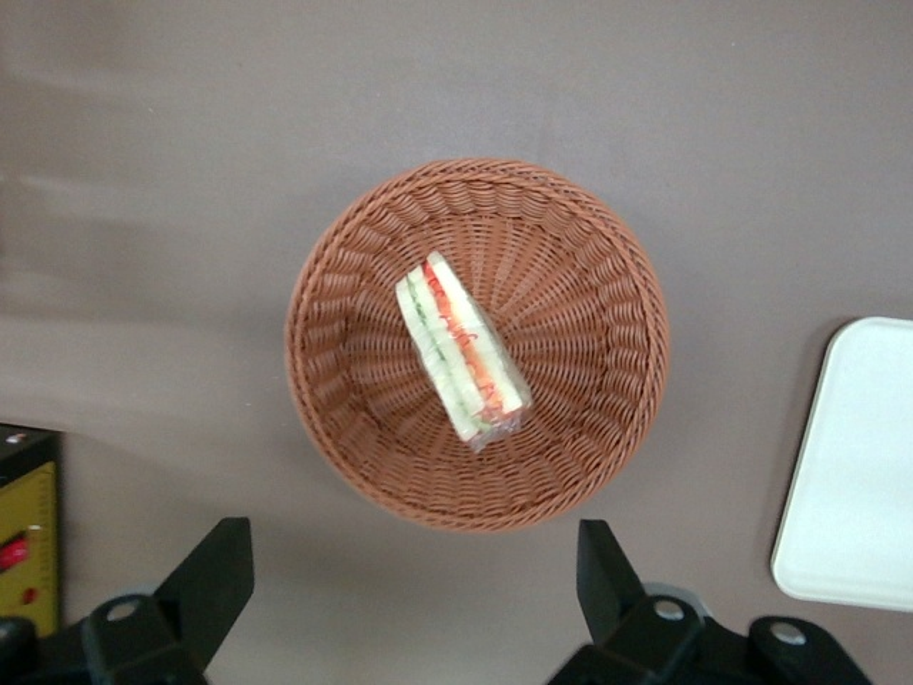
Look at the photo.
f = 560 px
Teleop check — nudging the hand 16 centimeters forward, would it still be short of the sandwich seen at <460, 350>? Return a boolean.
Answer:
true
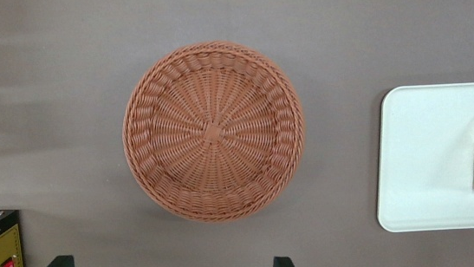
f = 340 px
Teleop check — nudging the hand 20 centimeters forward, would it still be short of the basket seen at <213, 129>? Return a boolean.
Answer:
true
